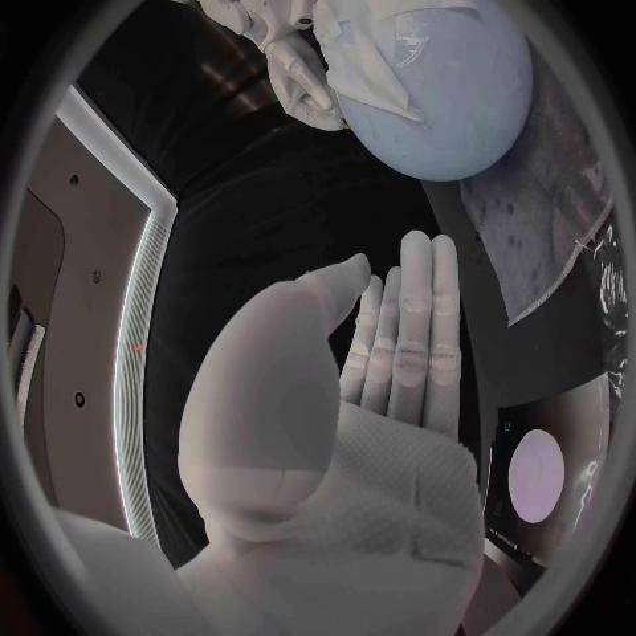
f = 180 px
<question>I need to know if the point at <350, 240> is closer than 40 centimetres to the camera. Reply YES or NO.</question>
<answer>NO</answer>
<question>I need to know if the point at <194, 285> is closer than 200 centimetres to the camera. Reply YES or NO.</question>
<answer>YES</answer>
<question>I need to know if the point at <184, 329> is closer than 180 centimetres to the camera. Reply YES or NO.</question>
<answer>YES</answer>
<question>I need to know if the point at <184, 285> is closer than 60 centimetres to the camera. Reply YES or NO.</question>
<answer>NO</answer>
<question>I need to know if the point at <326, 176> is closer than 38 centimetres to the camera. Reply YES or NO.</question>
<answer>NO</answer>
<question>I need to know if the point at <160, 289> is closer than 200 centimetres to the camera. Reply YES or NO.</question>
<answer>YES</answer>
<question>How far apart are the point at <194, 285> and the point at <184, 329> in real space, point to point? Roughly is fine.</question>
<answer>21 centimetres</answer>
